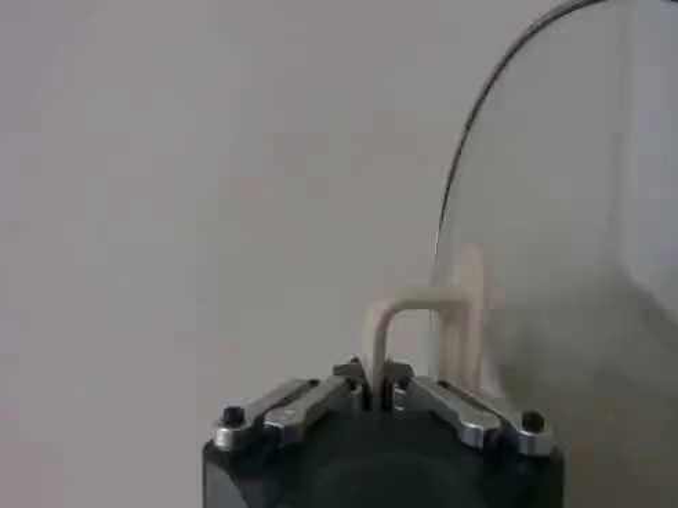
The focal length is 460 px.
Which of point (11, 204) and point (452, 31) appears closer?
point (452, 31)

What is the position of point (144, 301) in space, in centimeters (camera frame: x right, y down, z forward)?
(-24.0, 5.9, 56.7)

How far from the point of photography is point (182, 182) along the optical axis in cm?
54.4

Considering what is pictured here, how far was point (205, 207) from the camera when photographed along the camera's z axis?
21.54 inches

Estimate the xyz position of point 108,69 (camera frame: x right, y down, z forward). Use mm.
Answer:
(-269, -215, 534)

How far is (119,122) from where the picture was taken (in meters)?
0.539

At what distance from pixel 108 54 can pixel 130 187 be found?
154mm

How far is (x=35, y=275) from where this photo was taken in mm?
565

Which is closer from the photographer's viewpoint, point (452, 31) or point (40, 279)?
point (452, 31)

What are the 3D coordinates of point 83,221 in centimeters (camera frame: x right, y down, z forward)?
(-30.7, -3.9, 55.2)

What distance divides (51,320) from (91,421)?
0.137 meters

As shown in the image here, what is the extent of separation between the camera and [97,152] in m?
0.544

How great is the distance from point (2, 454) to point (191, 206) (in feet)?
1.341

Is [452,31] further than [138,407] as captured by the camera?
No

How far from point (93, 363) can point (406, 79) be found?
520mm

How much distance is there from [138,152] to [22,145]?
140 millimetres

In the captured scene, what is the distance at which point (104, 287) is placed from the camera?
56.1 centimetres

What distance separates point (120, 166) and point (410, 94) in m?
0.351

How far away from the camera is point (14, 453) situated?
0.590 meters

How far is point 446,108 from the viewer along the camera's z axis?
20.40 inches

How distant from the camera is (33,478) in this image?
0.593 meters
